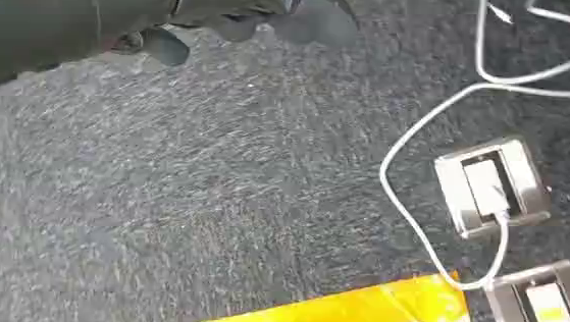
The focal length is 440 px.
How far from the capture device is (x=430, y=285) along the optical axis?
58.3cm

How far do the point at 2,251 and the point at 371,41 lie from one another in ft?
2.427

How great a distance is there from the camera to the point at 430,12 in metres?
0.651

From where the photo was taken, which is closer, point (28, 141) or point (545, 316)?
point (545, 316)

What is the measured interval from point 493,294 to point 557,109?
0.251 m

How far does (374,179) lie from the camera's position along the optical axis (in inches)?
24.75

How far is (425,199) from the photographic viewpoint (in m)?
0.605

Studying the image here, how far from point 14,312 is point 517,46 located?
35.86 inches

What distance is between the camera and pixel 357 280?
60.8 centimetres

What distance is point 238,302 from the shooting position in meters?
0.644

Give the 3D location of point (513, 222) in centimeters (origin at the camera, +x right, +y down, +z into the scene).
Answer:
(29.1, 8.0, 57.1)

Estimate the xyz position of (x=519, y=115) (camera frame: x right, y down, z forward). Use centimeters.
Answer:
(30.6, -5.8, 59.5)

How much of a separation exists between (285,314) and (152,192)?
29.3 centimetres

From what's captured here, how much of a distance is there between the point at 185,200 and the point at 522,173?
483mm

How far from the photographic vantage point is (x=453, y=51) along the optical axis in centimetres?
63.3

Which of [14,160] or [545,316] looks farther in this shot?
[14,160]

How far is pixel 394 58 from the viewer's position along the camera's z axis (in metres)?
0.653

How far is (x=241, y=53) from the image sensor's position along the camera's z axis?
0.717 m

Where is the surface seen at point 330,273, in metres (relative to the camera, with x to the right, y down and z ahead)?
(0.065, 0.162, 0.619)

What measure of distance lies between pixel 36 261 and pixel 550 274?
800mm
